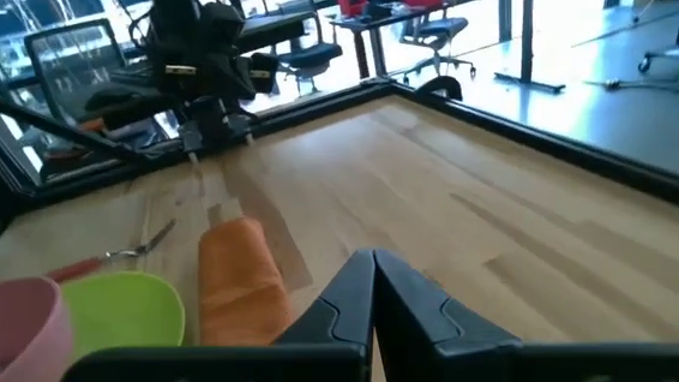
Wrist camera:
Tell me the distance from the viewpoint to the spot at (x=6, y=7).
292.3cm.
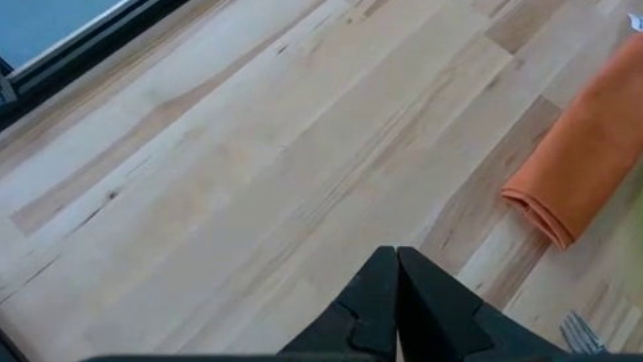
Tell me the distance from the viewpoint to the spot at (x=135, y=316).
33.3cm.
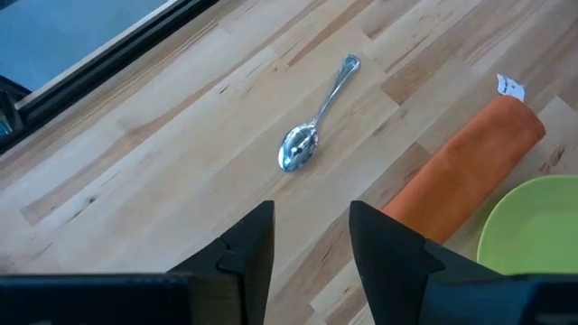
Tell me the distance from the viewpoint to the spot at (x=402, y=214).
32.3cm.
